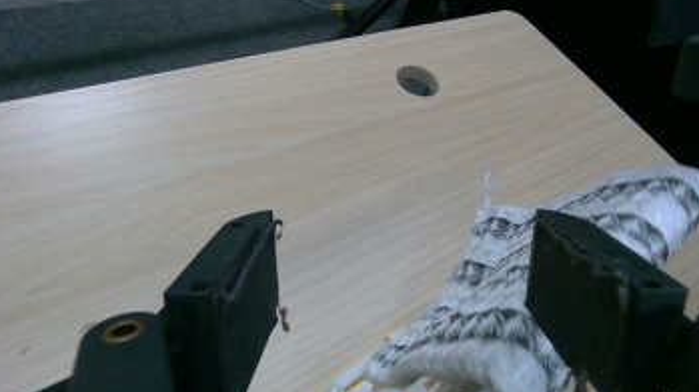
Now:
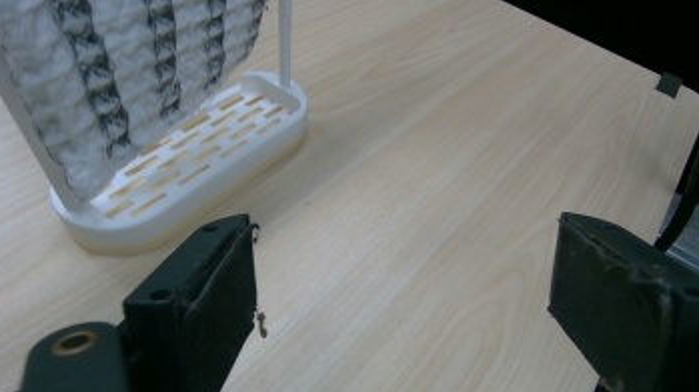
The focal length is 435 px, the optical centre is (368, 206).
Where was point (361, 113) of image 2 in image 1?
hidden
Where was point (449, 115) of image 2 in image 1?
hidden
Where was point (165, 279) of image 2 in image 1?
on the gripper
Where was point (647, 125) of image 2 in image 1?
out of view
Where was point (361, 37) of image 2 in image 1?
hidden
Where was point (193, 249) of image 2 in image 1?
on the gripper
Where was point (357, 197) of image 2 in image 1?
out of view
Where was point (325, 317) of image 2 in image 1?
out of view
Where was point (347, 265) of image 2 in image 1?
out of view
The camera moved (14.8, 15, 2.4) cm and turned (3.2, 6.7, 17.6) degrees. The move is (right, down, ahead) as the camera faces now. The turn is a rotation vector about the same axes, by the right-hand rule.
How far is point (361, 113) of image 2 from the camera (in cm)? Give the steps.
Match in image 1: hidden, so can't triangulate
Depth ≈ 33.7 cm
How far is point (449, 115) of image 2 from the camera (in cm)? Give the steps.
Match in image 1: hidden, so can't triangulate
Depth ≈ 35.5 cm
